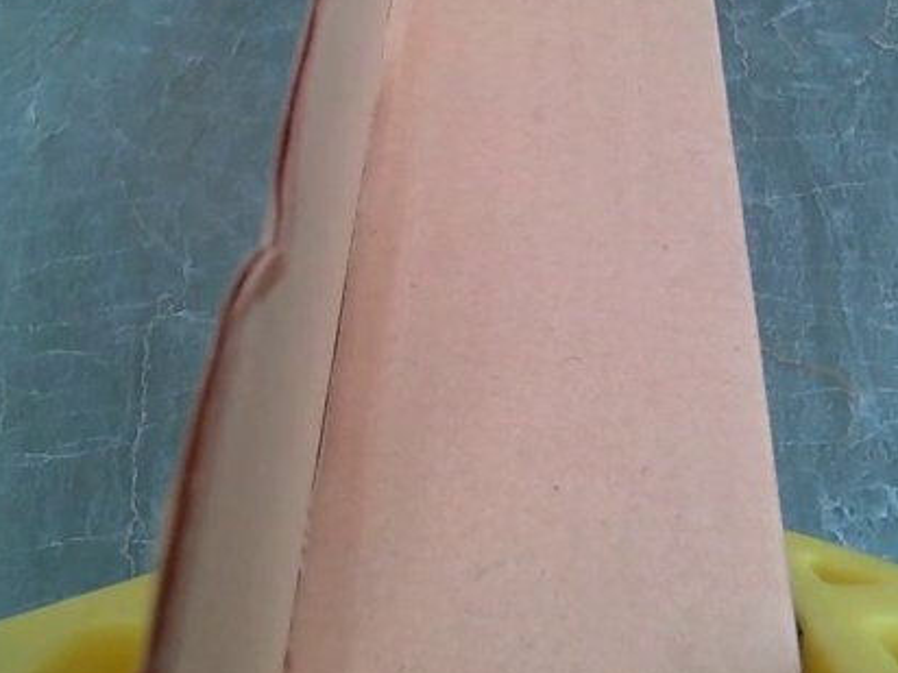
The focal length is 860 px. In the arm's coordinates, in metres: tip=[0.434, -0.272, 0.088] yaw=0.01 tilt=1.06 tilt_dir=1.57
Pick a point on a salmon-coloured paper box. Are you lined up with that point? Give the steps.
Salmon-coloured paper box: pixel (522, 567)
Going straight down, the gripper lands at: (534, 569)
Offset right in the picture ≈ -0.001 m
Offset up in the picture ≈ -0.007 m
Picture right, in the arm's axes = (cos(yaw), sin(yaw)) = (cos(0.01), sin(0.01)) = (1.000, 0.010)
Picture up, in the arm's axes = (-sin(yaw), cos(yaw)) = (-0.010, 1.000)
Move = offset right · picture right + offset up · picture up = -0.001 · (1.000, 0.010) + (-0.007) · (-0.010, 1.000) = (-0.001, -0.007) m
New position = tip + move = (0.434, -0.272) + (-0.001, -0.007) = (0.433, -0.279) m
Distance to move = √((-0.001)² + (-0.007)²) = 0.007 m
Lined up (within 0.02 m)? 0.007 < 0.02, so yes
